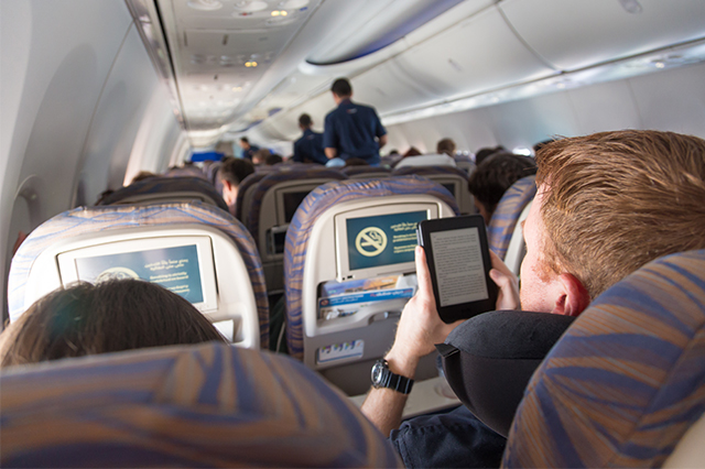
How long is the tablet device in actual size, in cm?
17
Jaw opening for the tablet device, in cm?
10
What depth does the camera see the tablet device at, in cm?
93
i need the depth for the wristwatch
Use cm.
85
